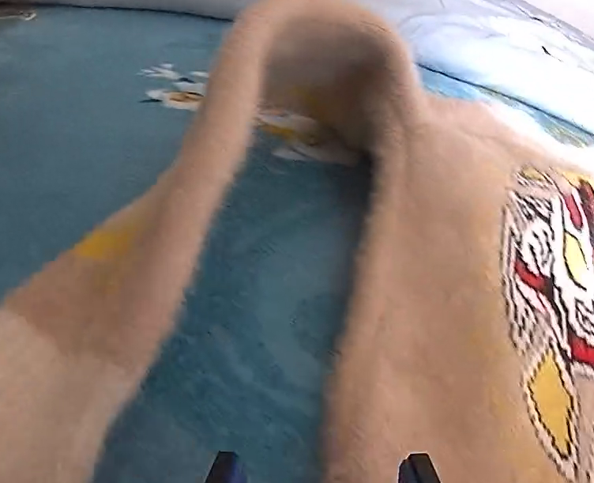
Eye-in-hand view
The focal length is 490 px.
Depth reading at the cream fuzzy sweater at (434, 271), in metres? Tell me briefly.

Maybe 0.209 m.

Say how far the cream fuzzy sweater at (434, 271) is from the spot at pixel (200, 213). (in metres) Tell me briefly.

roughly 0.105 m

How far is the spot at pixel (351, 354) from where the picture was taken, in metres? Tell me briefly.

Somewhere near 0.180 m.

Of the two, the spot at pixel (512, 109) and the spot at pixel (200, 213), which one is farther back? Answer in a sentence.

The spot at pixel (512, 109), it's more distant.

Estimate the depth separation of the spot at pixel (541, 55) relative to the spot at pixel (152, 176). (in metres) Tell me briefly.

Roughly 0.231 m farther from the camera.

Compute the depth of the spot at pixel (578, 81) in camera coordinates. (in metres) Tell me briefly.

0.480 m or so.

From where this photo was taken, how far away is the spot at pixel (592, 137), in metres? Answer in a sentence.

It's roughly 0.505 m from the lens.

